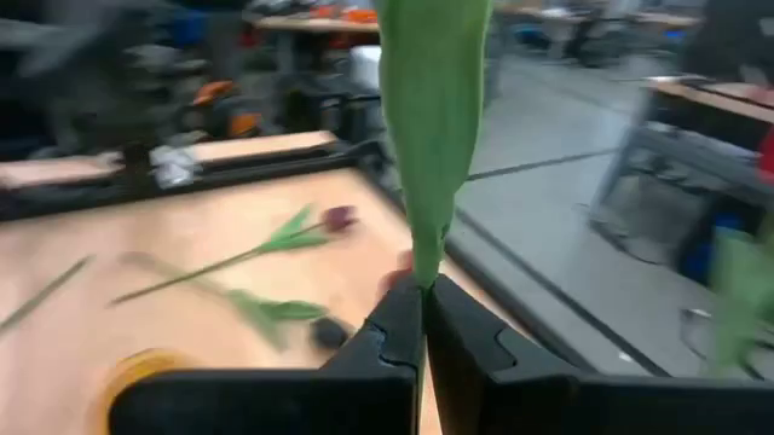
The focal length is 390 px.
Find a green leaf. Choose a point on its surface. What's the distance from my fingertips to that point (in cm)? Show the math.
Where the fingertips would meet: at (427, 286), depth: about 10.9 cm
Green leaf: at (292, 309), depth: about 46.2 cm
Forward = object depth - fingertip depth = 46.2 - 10.9 = 35.3 cm
Right of the fingertips: about -12.6 cm
Down from the fingertips: about 8.8 cm
Straight-line distance = sqrt(forward^2 + right^2 + down^2) = sqrt(35.3^2 + (-12.6)^2 + 8.8^2) = 38.5 cm
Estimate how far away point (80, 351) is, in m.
0.388
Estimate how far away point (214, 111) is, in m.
1.726
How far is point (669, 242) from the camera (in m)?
2.347
